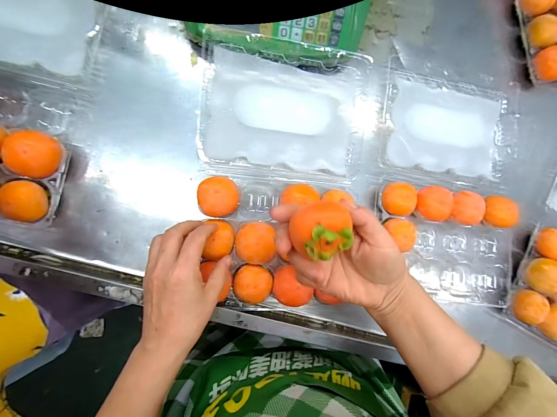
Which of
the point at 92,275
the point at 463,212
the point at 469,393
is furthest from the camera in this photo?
the point at 463,212

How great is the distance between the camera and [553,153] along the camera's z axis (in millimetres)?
450

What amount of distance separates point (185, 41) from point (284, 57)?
0.14 meters

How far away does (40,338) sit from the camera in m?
0.21

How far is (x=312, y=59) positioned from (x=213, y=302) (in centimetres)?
33.7

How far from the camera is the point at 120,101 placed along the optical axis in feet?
1.17

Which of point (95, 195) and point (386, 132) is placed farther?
point (386, 132)

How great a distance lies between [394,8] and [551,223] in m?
0.42

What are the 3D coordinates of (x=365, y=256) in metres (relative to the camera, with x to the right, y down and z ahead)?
(0.080, 0.044, 0.242)

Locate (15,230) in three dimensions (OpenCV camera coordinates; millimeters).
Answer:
(-330, 28, 335)

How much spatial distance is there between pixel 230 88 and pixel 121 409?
35.8 cm

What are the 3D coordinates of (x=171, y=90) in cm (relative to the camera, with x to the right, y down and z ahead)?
(-14.8, -16.4, 36.7)

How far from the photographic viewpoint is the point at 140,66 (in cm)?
36.4

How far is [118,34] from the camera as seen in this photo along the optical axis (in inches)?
14.12

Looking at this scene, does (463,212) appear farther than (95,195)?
Yes

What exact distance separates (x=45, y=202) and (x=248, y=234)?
0.785ft

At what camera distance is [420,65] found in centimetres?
41.9

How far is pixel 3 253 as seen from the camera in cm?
31.5

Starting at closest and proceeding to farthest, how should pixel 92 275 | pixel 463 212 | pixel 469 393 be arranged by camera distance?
pixel 469 393
pixel 92 275
pixel 463 212

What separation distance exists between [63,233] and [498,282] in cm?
62.6

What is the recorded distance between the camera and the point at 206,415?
33.0 centimetres

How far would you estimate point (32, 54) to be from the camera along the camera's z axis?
32.7 cm

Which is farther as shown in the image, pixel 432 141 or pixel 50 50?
pixel 432 141
